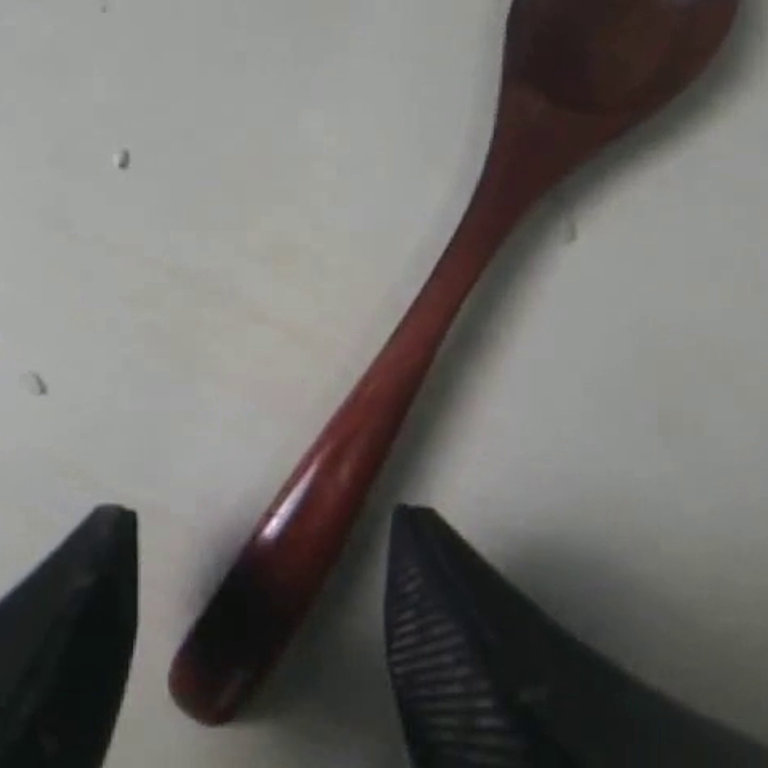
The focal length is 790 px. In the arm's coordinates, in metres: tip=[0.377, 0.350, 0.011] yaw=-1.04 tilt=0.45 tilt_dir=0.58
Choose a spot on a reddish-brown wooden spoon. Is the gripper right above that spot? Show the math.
Reddish-brown wooden spoon: at (590, 64)
Going straight down, the gripper lands at: (267, 545)
Error right in the picture ≈ 0.057 m
Error up in the picture ≈ 0.087 m
Picture right, in the arm's axes = (cos(yaw), sin(yaw)) = (cos(-1.04), sin(-1.04)) = (0.506, -0.862)
Picture up, in the arm's axes = (-sin(yaw), cos(yaw)) = (0.862, 0.506)
Move = error right × picture right + error up × picture up = 0.057 × (0.506, -0.862) + 0.087 × (0.862, 0.506) = (0.104, -0.005) m
Goal = tip + move = (0.377, 0.350) + (0.104, -0.005) = (0.481, 0.345) m
Distance to move = √(0.104² + (-0.005)²) = 0.104 m
Lined up (within 0.02 m)? 0.104 ≥ 0.02, so no
